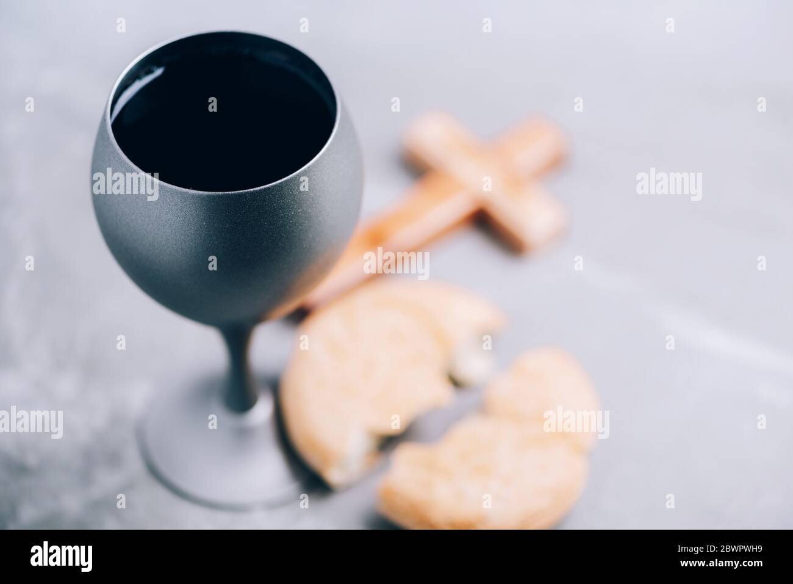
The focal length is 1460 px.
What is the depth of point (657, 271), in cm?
59.6
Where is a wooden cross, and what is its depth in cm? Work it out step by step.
Position in the image: (462, 196)
Edges: (302, 303), (566, 143)
Size in pixels = sqrt((566 - 302)^2 + (303 - 143)^2) = 309 px
Real size: about 12.8 cm
Distance = focal length * real size / size in pixels = 1460 * 12.8 / 309 = 60.5 cm
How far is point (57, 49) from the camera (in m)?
0.655
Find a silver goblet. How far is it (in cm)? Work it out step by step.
Position in the image: (224, 232)
Edges: (221, 504), (227, 32)
Size in pixels = sqrt((227 - 221)^2 + (504 - 32)^2) = 472 px
Real size: about 15.2 cm
Distance = focal length * real size / size in pixels = 1460 * 15.2 / 472 = 47.0 cm
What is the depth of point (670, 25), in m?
0.670
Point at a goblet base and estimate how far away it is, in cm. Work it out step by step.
Position in the image: (219, 450)
Edges: (141, 418), (304, 489)
Size in pixels = sqrt((304 - 141)^2 + (489 - 418)^2) = 178 px
Real size: about 6.6 cm
Distance = focal length * real size / size in pixels = 1460 * 6.6 / 178 = 54.1 cm
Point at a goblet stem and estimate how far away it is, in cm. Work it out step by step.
Position in the image: (238, 368)
Edges: (237, 325), (241, 411)
Size in pixels = sqrt((241 - 237)^2 + (411 - 325)^2) = 86 px
Real size: about 3.1 cm
Distance = focal length * real size / size in pixels = 1460 * 3.1 / 86 = 52.6 cm
